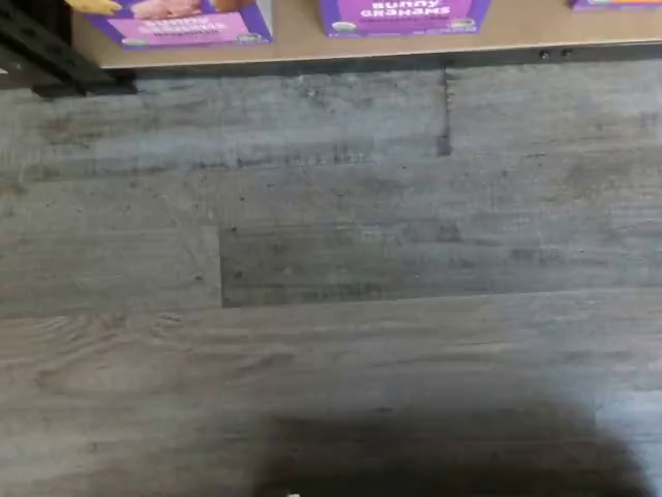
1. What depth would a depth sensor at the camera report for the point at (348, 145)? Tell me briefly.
Estimated at 25.1 in.
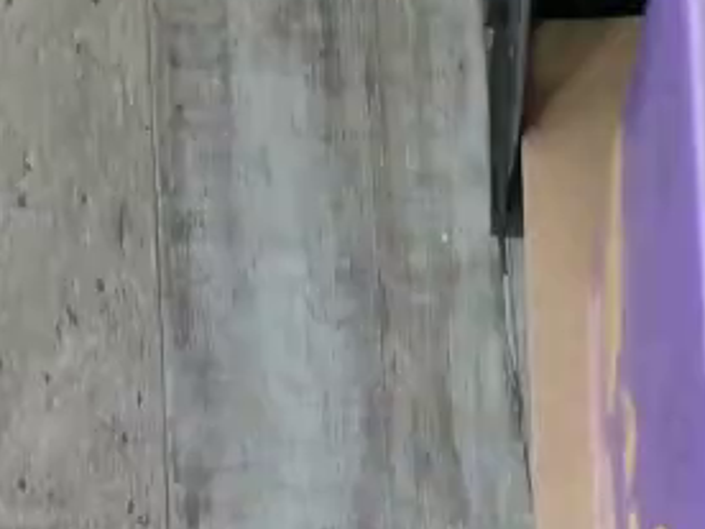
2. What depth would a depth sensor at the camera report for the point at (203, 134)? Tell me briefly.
Estimated at 16.0 in.
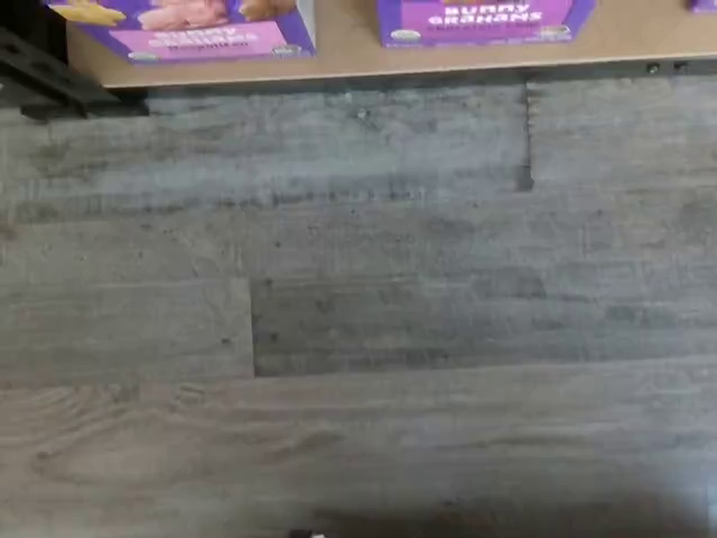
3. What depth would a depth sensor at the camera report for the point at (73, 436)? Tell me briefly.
Estimated at 23.0 in.
